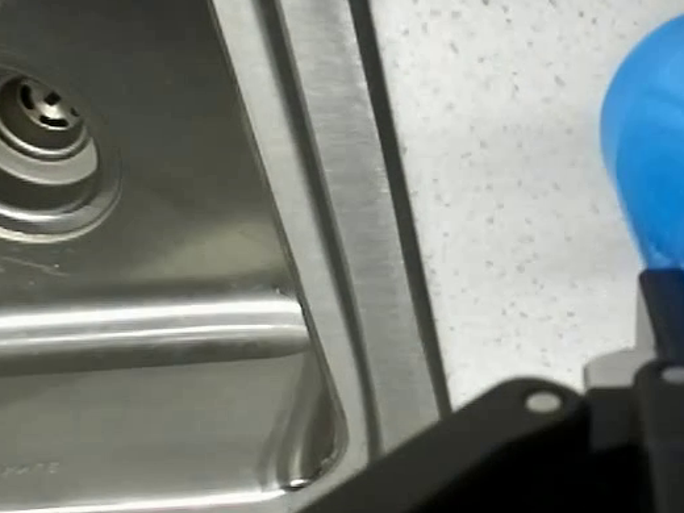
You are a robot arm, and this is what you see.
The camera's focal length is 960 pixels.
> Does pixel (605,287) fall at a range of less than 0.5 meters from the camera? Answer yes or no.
yes
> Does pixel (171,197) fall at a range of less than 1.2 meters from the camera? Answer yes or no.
yes
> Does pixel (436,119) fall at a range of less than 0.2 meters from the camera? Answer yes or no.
no
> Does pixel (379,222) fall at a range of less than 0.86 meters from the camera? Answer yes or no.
yes
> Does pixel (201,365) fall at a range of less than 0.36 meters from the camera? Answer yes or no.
no
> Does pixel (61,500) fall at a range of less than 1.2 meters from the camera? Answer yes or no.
yes
